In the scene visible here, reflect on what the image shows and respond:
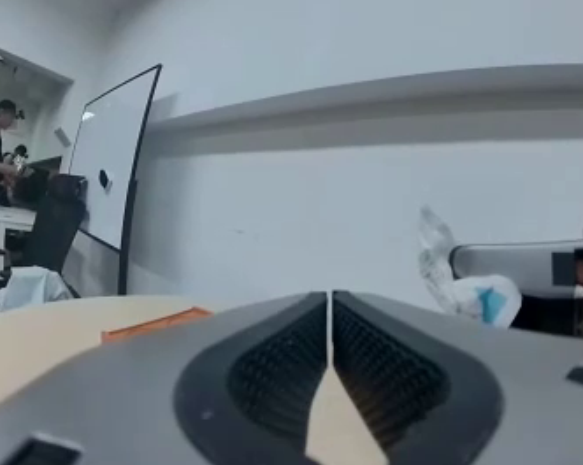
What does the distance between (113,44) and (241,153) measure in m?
2.371

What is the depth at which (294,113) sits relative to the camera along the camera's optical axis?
0.963 m

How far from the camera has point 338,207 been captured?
869 mm

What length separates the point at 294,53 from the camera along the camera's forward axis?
0.794 meters

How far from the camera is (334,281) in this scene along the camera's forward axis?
0.879 metres

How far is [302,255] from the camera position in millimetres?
946

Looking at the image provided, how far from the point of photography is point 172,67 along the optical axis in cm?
124.8

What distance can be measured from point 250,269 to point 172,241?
545 millimetres

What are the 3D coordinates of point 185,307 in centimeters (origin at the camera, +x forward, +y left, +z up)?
(85.2, 33.7, -24.7)

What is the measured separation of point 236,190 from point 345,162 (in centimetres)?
50.3

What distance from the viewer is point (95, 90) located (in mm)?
2074

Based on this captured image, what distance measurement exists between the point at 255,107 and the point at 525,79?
3.025 ft

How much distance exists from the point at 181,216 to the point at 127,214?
11.76 inches

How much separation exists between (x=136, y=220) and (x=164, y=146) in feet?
1.653

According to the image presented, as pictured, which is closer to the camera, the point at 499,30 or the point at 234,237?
the point at 499,30

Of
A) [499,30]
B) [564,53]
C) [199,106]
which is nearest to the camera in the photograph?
[564,53]

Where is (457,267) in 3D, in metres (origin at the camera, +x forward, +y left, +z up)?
(0.153, -0.104, -0.027)

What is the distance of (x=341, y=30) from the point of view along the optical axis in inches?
27.30

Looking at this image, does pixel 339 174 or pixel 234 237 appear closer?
pixel 339 174

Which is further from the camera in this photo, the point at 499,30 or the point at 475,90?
the point at 475,90

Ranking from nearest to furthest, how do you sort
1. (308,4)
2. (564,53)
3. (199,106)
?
(564,53) → (308,4) → (199,106)

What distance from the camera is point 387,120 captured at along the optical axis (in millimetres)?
764

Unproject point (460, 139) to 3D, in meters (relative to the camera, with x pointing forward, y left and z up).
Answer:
(0.639, -0.491, 0.253)
